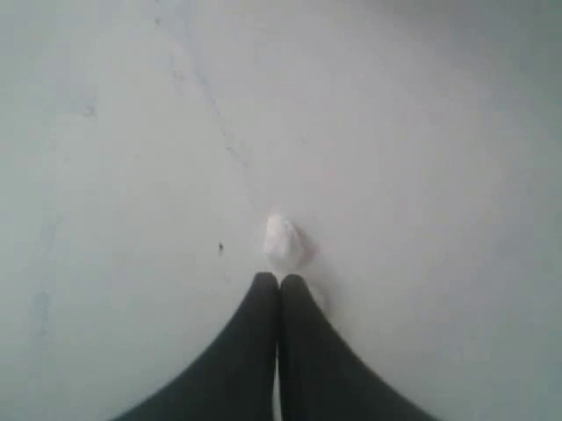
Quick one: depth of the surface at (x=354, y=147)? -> Close to 21.0cm.
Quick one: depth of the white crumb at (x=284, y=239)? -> Close to 21.2cm.
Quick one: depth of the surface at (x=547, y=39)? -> Close to 19.9cm.
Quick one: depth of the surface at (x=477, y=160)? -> Close to 20.4cm.
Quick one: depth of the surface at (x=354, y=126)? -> Close to 21.0cm.
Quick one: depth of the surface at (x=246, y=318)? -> Close to 9.1cm.
